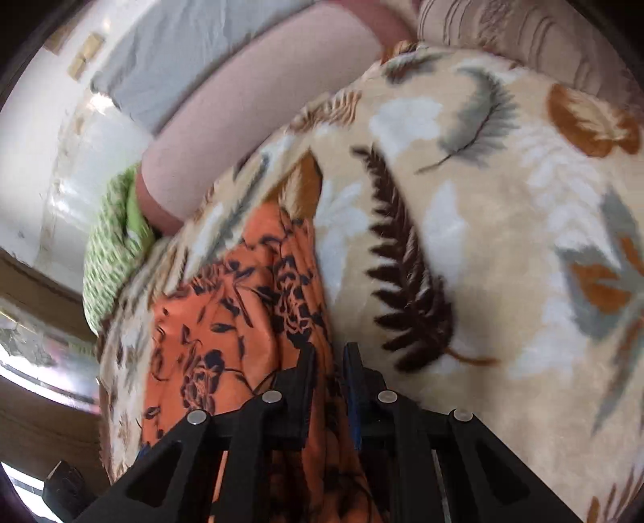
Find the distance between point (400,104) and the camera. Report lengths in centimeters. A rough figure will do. Maybe 25 cm.
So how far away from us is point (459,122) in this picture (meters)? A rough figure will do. Looks like 0.20 m.
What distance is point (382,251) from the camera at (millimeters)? Its depth is about 202 mm.
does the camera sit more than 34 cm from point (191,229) Yes
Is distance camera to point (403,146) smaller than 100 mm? No
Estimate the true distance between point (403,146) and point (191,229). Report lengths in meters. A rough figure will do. Somewhere around 0.45 m.
